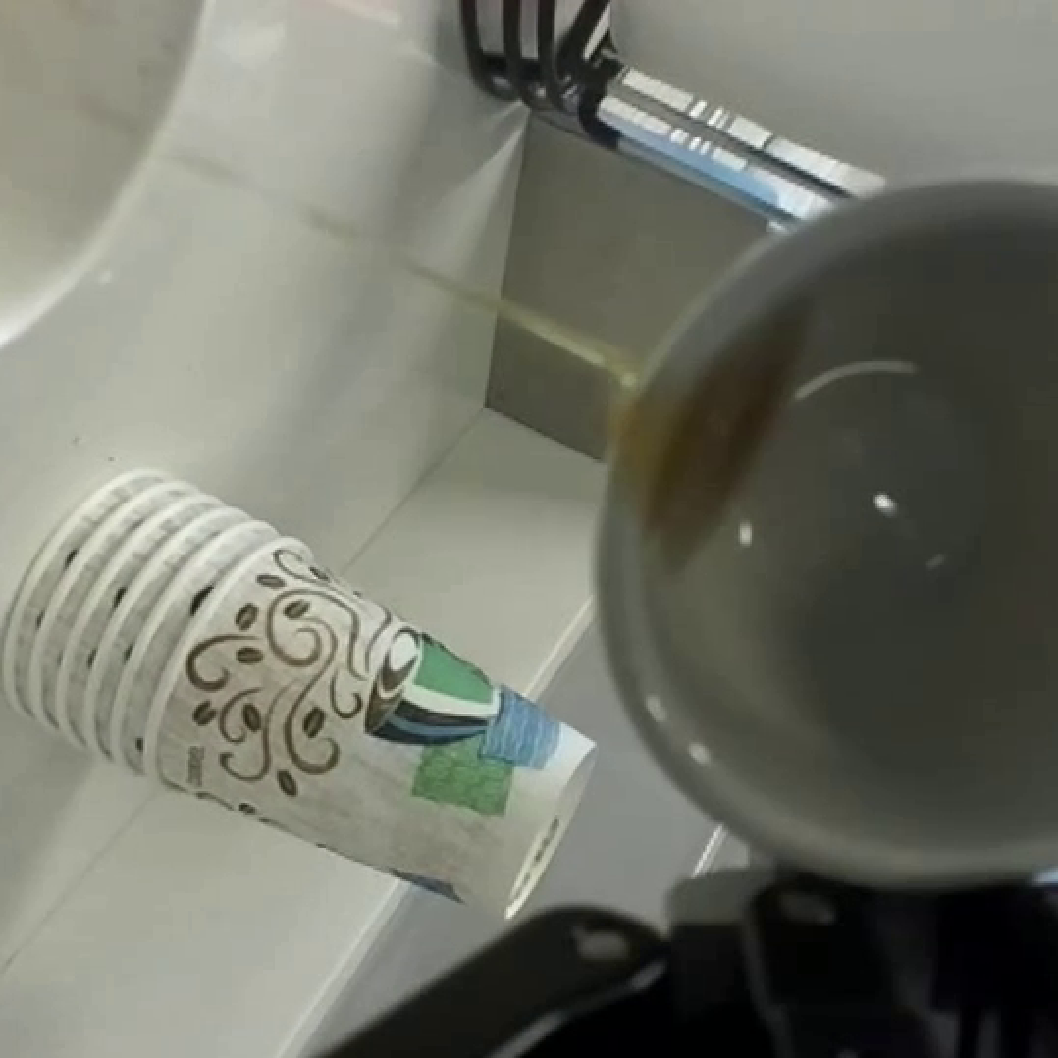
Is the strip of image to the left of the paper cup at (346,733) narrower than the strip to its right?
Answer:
yes
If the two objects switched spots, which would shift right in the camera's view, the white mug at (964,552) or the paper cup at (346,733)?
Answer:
the paper cup
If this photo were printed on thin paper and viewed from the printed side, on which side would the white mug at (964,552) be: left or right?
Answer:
right
